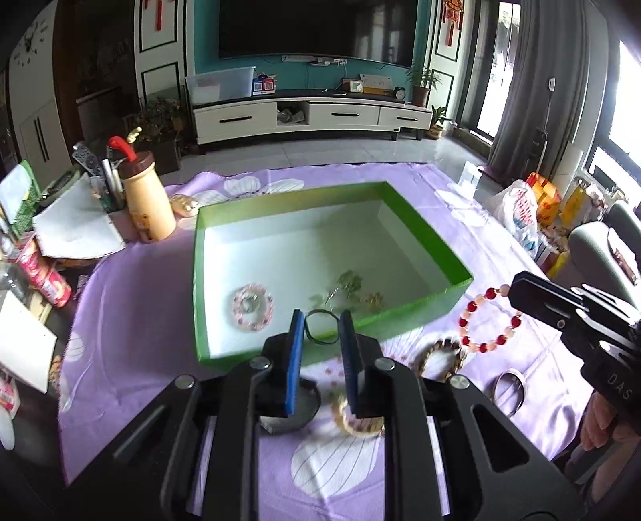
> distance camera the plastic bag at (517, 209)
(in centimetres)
Around 86.1 centimeters.
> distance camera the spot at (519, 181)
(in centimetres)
Around 85.8 centimeters.
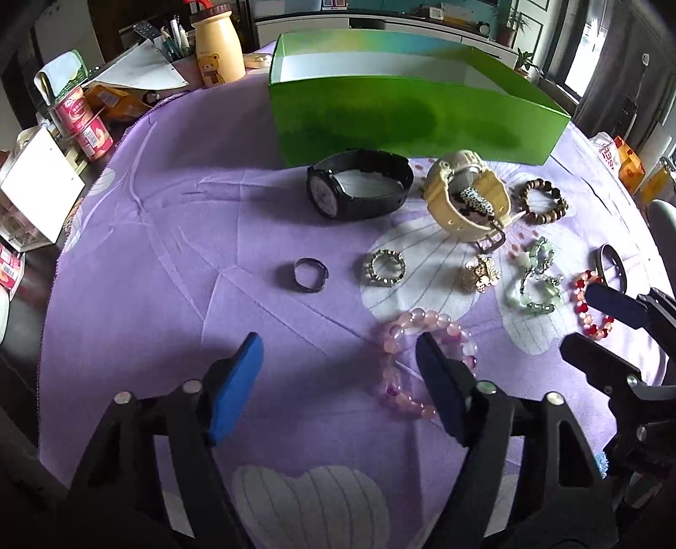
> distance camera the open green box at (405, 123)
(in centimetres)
Around 16.3 centimeters.
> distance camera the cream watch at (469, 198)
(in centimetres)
Around 17.9 centimeters.
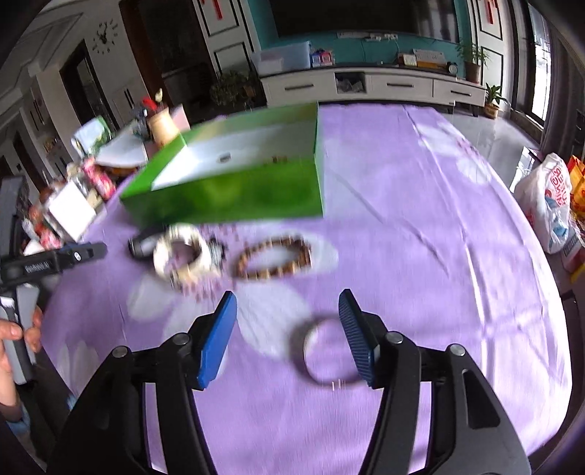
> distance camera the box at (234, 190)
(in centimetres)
Around 22.4 centimeters.
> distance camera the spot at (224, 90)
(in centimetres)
Around 165.8 centimeters.
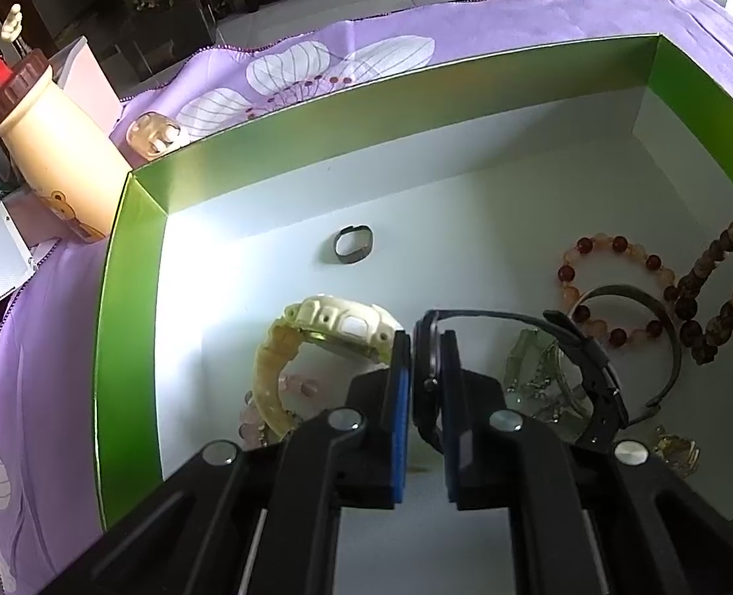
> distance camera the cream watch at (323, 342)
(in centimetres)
Around 15.4 centimeters.
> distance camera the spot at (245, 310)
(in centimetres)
Around 20.0 centimeters.
